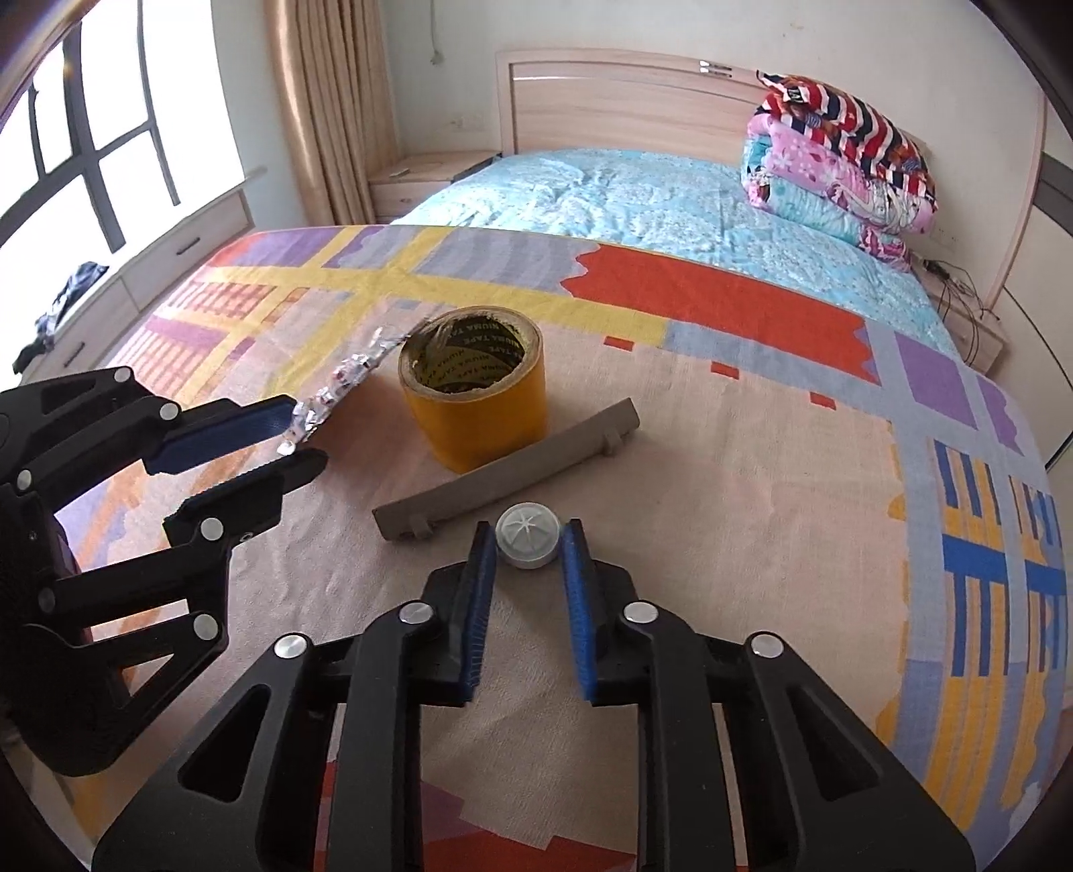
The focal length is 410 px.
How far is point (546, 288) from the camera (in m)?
0.213
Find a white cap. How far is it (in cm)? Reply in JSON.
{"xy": [528, 536], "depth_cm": 12.4}
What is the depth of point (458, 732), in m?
0.095
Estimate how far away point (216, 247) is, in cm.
104.0
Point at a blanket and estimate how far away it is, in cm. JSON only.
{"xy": [738, 510], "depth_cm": 13.1}
